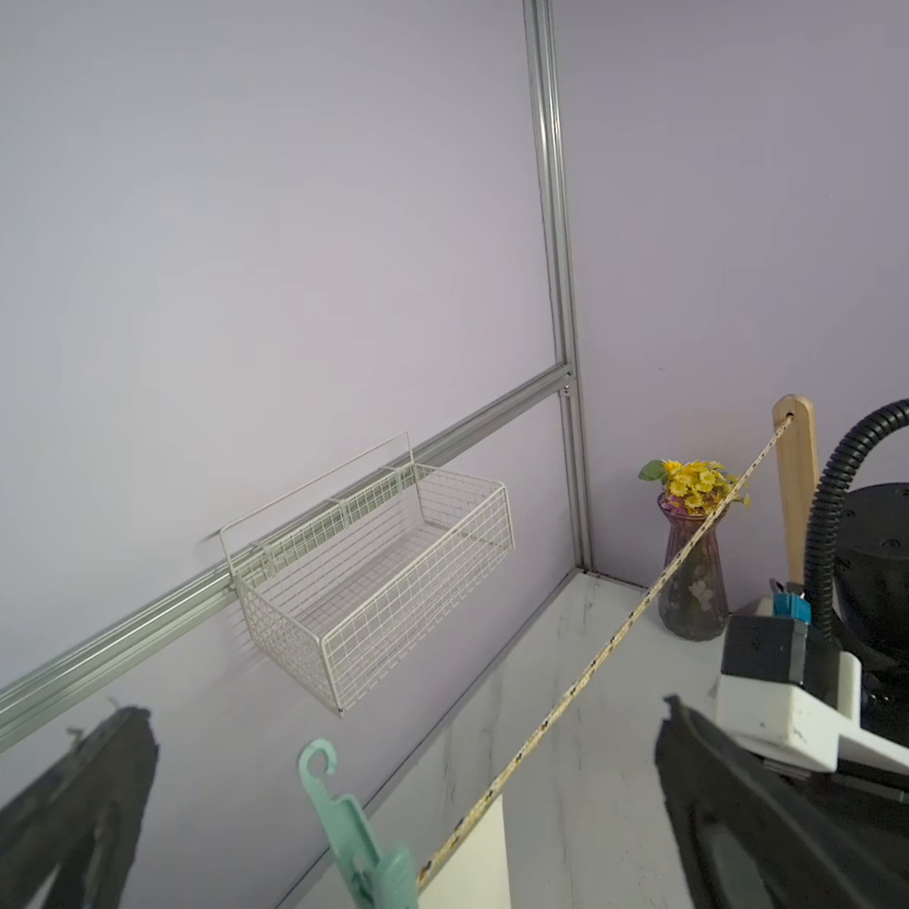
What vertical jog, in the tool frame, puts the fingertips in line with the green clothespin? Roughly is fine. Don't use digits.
Down: ten centimetres

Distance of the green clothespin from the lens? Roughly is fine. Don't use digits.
Sixteen centimetres

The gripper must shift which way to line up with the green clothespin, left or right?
Left

